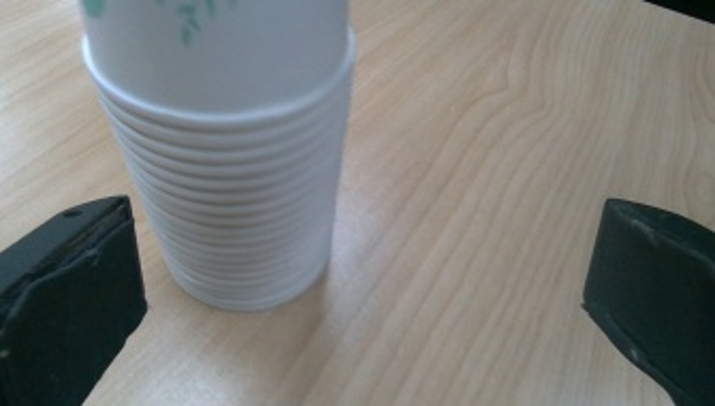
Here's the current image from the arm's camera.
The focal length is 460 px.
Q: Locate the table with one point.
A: (x=481, y=157)
